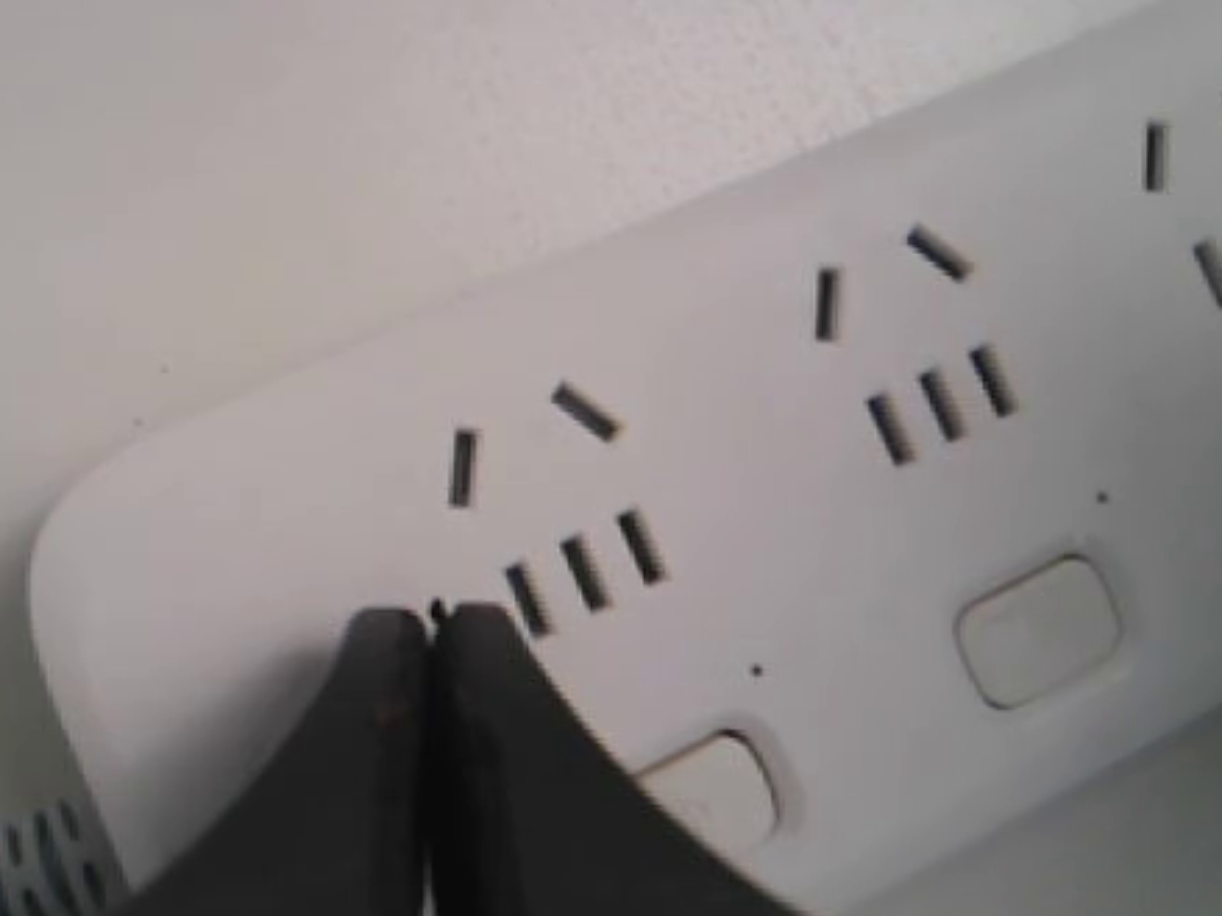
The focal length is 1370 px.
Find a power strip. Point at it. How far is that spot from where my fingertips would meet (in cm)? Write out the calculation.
Where the fingertips would meet: at (432, 765), depth ≈ 12.0 cm
Power strip: at (878, 477), depth ≈ 14.1 cm
Forward = object depth - fingertip depth = 14.1 - 12.0 = 2.1 cm
Right of the fingertips ≈ 4.6 cm
Down from the fingertips ≈ -2.4 cm
Total distance = √(forward² + right² + down²) = √(2.1² + 4.6² + (-2.4)²) = 5.6 cm
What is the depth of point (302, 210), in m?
0.160
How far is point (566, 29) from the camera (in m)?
0.168
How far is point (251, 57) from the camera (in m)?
0.162
